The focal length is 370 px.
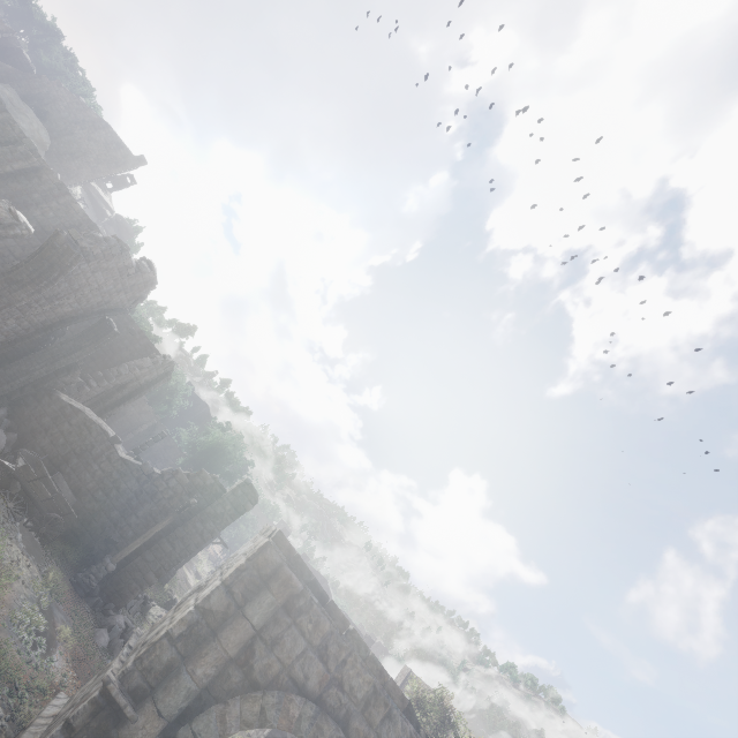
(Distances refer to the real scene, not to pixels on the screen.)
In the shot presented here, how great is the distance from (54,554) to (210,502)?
577cm

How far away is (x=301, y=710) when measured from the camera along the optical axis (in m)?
7.58

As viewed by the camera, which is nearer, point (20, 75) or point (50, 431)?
point (50, 431)

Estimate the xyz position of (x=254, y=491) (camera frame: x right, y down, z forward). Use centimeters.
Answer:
(-570, 610, 1833)

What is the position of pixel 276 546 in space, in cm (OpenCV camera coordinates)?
(-215, 410, 855)

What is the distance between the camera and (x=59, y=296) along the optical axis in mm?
12391

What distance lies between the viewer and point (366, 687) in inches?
324

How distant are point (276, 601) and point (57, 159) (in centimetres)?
6192

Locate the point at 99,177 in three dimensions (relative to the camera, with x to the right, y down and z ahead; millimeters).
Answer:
(-36028, -25690, 49375)

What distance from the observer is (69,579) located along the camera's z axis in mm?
13477

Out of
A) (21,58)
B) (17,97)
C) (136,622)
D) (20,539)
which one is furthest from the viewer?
(21,58)

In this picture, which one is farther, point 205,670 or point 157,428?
point 157,428

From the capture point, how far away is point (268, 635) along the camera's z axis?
790 cm

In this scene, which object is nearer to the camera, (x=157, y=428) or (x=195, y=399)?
(x=157, y=428)

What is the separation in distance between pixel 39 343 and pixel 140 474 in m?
7.38

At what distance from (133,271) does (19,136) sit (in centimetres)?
1259

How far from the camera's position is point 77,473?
52.2 ft

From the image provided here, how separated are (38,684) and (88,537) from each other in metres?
8.01

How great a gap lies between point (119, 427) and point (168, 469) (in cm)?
3041

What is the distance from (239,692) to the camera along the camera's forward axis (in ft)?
24.3

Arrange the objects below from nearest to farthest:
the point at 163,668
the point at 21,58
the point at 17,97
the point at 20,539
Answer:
1. the point at 163,668
2. the point at 20,539
3. the point at 17,97
4. the point at 21,58

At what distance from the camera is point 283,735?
20406 mm

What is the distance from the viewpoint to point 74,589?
1338cm
